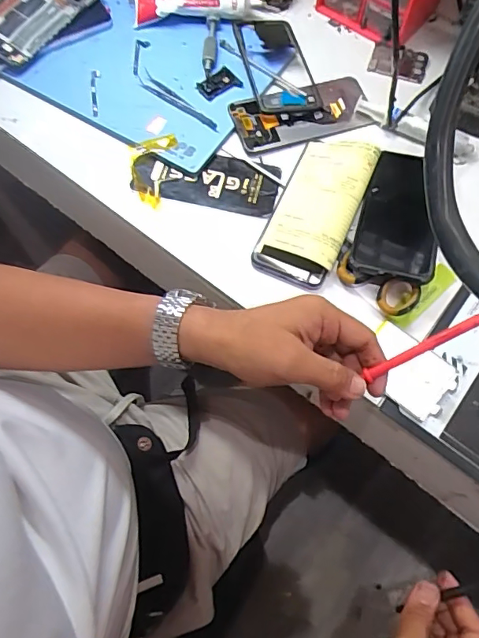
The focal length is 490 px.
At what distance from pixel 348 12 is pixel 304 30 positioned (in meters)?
0.059

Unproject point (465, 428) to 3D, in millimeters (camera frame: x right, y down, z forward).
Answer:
(196, 95, 426)

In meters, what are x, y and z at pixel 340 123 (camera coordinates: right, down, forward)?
(0.116, -0.224, 0.563)

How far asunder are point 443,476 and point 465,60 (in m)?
0.339

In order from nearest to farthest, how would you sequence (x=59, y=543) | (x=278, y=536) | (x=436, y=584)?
(x=59, y=543), (x=436, y=584), (x=278, y=536)

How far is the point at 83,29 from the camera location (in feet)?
2.032

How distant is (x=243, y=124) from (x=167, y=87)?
105mm

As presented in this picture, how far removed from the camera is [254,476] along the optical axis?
59.5cm

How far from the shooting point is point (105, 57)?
2.034 feet

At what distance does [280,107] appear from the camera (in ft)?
1.826

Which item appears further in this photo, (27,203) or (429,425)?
(27,203)

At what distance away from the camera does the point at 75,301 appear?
40.7 centimetres

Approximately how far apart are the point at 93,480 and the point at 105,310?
0.140m

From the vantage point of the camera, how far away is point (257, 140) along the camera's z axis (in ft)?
1.788

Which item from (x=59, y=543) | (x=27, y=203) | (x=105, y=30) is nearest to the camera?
(x=59, y=543)

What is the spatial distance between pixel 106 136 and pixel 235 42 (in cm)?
20.6

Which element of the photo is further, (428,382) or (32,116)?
(32,116)

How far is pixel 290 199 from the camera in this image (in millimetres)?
498

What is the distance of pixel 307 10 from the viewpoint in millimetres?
650

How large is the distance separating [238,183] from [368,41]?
0.281 meters

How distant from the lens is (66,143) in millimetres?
563

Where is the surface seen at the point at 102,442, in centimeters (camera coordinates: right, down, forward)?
(-13.0, 11.6, 46.3)

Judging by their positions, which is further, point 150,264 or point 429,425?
point 150,264
